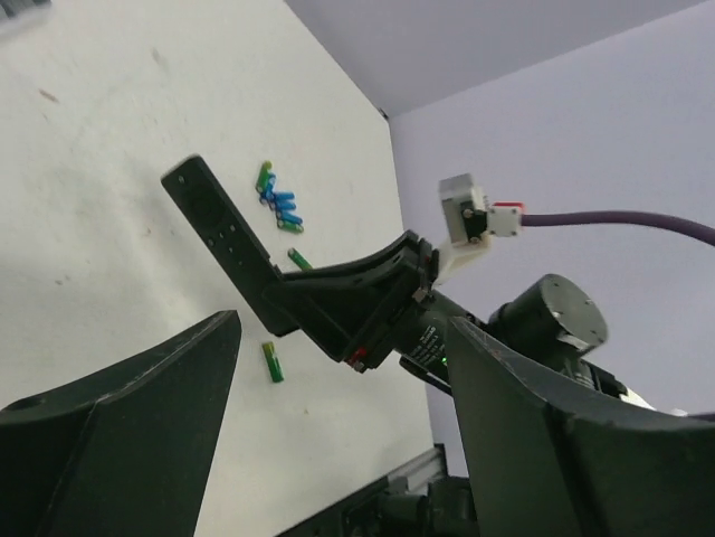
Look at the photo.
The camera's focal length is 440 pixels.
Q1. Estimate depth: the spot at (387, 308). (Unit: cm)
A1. Roughly 30.9 cm.

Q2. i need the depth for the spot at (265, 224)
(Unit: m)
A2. Roughly 0.500 m.

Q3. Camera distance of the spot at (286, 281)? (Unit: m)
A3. Roughly 0.342 m.

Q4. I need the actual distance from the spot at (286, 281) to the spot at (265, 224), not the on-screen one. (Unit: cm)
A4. Roughly 17.7 cm.

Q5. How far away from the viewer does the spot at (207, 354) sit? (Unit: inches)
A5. Roughly 4.7 in.

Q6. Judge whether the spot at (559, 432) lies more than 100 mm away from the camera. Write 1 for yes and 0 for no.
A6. 0

